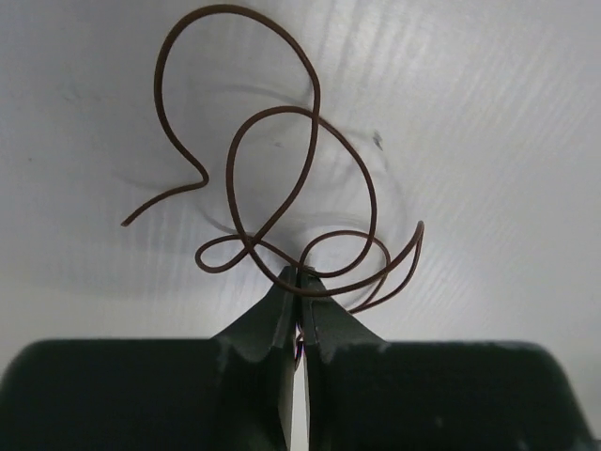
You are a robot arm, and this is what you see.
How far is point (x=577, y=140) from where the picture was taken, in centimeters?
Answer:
12.7 centimeters.
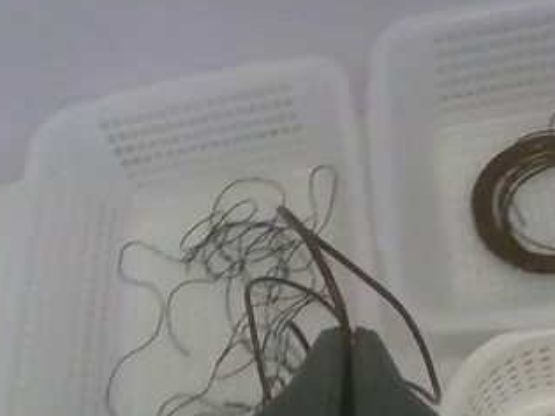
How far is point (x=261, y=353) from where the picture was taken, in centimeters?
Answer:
54.2 centimeters.
